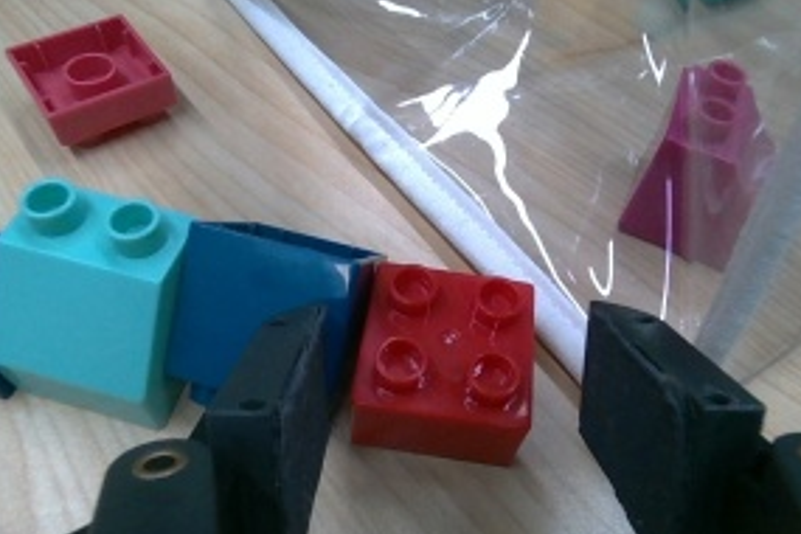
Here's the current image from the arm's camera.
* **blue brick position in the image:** x=234, y=299
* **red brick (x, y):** x=448, y=358
